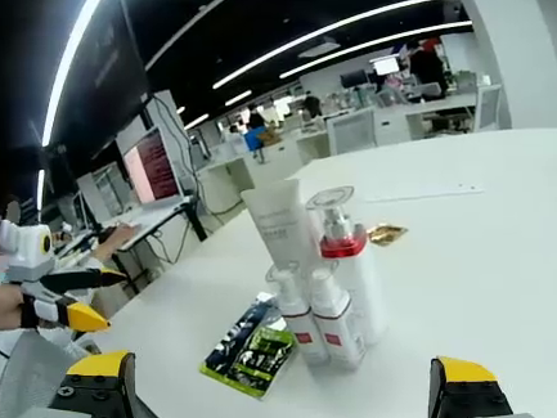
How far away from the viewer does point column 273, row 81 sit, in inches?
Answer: 211.9 in
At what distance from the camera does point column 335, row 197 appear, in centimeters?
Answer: 22.2 cm
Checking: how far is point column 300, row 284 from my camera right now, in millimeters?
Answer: 220 mm
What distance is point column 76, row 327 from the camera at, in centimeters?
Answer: 19.8 cm
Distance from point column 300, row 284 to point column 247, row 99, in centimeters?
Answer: 573.1 cm
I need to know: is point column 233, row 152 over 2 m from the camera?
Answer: yes
